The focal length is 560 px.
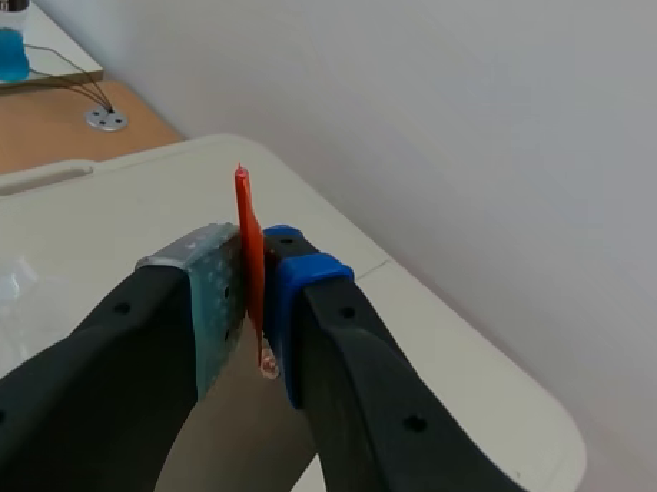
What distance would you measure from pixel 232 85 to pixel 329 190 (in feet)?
0.819

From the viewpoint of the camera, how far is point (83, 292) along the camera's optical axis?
0.477m

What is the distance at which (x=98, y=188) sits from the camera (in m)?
0.571

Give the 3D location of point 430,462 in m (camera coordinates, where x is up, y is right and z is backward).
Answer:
(-0.023, 0.011, -0.061)

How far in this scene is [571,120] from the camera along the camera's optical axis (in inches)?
24.00

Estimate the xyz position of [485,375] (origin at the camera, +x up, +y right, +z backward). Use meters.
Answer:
(-0.129, 0.157, -0.568)

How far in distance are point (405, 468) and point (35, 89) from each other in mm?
1137

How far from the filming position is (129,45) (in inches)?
41.66

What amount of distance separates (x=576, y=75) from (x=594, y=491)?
1.765ft

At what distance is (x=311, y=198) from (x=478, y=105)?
0.228 m

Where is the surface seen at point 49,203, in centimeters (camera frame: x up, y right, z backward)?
(4.1, -27.3, -53.4)

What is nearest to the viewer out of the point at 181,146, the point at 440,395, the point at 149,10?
the point at 440,395

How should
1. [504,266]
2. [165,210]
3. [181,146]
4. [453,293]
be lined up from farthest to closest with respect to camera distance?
[453,293], [504,266], [181,146], [165,210]

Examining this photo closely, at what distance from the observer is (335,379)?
8.3 cm

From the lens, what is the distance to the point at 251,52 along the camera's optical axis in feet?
2.848

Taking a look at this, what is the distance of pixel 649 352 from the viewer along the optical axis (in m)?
0.640

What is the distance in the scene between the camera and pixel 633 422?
68.3 centimetres

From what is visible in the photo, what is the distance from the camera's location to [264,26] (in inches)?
32.75

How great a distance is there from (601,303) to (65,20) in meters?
1.168

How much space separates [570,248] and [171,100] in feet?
2.432

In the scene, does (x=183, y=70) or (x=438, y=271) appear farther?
(x=183, y=70)

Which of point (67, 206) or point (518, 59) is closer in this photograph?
point (67, 206)

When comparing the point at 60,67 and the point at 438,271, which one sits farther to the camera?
the point at 60,67
